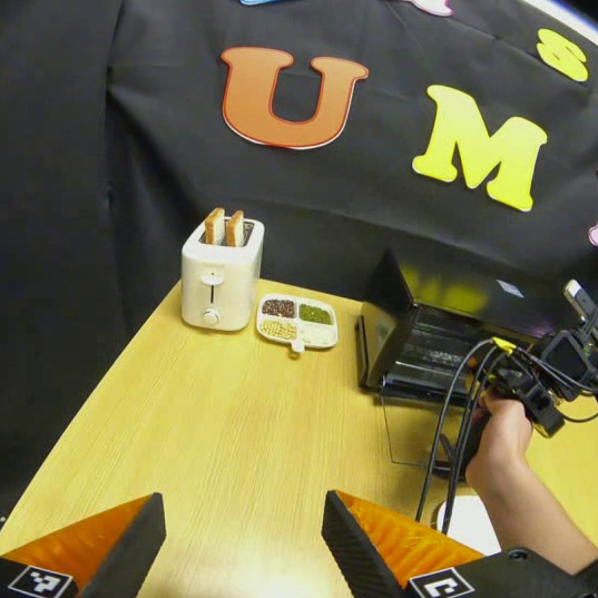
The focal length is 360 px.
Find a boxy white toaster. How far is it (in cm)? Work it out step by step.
Pixel: (219, 266)
Opposite edges: (182, 274), (260, 274)
Apparent size = 260 - 182 = 78 px
True size ≈ 12.4 cm
Distance = focal length * true size / apparent size = 360 * 12.4 / 78 = 57.2 cm
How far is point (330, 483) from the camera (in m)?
0.41
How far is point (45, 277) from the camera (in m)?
0.66
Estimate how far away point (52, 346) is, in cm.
75.6
